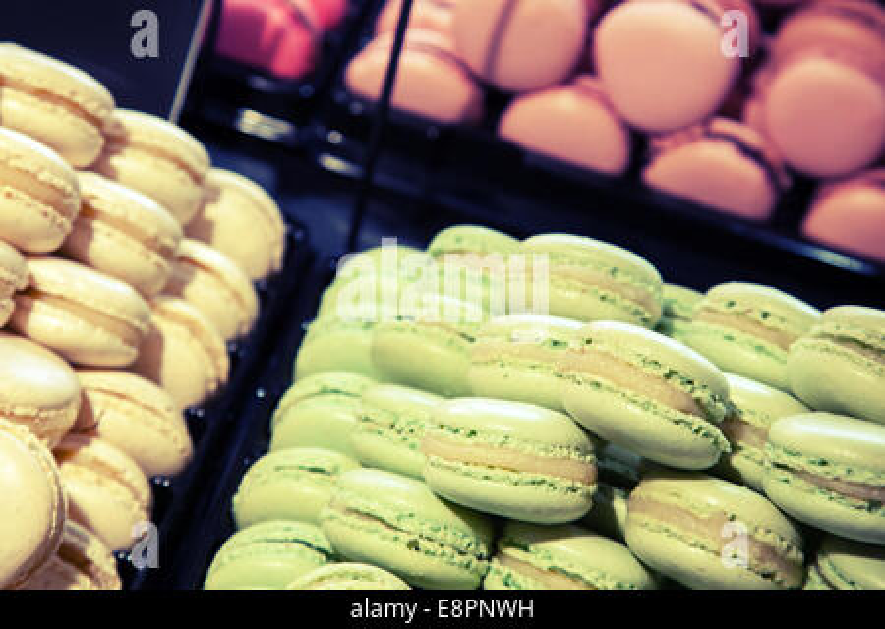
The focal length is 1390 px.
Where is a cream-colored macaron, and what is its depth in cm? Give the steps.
Pixel: (81, 313)
Opposite edges: (28, 289), (142, 339)
Apparent span = sqrt((142 - 28)**2 + (339 - 289)**2) = 124 px
Physical span ~ 3.9 cm
Depth = focal length * physical span / apparent span = 1390 * 3.9 / 124 = 43.7 cm
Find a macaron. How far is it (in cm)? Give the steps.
Pixel: (712, 533)
Opposite edges: (628, 506), (803, 569)
Apparent span = sqrt((803 - 628)**2 + (569 - 506)**2) = 186 px
Physical span ~ 4.8 cm
Depth = focal length * physical span / apparent span = 1390 * 4.8 / 186 = 35.9 cm
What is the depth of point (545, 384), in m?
0.387
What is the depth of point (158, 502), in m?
0.445
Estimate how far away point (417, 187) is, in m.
0.617
